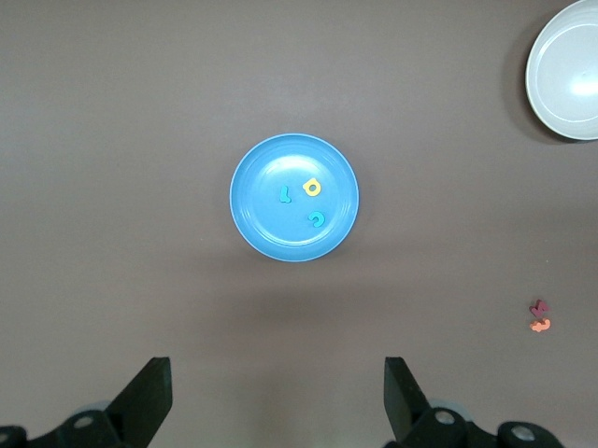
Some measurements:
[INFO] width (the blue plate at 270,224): 19.9 cm
